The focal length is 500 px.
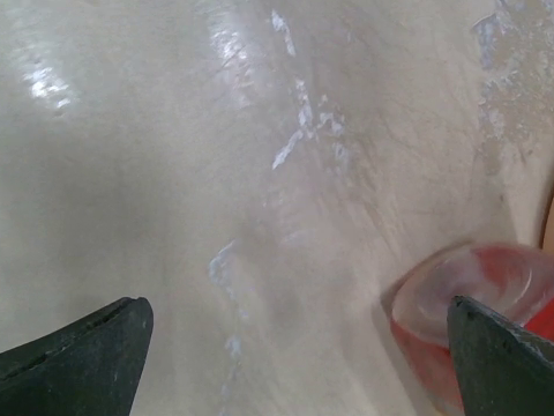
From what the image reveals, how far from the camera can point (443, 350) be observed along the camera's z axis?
17.2 centimetres

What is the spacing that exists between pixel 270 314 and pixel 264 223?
3.8 centimetres

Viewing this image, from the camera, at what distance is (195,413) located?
0.640ft

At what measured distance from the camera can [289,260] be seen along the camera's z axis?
202mm

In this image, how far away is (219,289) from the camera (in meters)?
0.19

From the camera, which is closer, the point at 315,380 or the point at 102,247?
the point at 102,247

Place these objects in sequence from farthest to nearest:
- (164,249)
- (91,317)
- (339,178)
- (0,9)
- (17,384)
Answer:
(339,178)
(164,249)
(0,9)
(91,317)
(17,384)

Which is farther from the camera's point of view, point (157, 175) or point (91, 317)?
point (157, 175)

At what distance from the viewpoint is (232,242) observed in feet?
0.63

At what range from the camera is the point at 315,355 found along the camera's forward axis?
0.696ft

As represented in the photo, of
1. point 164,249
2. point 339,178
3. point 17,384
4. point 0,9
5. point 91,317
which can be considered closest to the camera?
point 17,384

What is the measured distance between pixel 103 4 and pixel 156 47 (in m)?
0.02

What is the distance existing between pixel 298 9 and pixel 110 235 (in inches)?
4.26

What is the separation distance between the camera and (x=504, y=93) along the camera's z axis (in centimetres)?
23.5

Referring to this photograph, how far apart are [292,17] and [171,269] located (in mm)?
105

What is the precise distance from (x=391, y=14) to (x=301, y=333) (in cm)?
13.9

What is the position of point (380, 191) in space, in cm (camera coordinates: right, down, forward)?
(4.5, -0.7, 21.5)

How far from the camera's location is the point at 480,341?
0.11m

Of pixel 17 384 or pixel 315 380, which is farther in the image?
pixel 315 380

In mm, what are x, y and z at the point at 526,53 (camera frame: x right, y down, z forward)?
(124, -77, 238)

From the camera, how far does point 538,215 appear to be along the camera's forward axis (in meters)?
0.25

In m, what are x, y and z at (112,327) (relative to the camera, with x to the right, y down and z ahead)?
(-0.040, 0.029, 0.123)

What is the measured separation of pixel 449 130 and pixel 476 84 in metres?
0.03
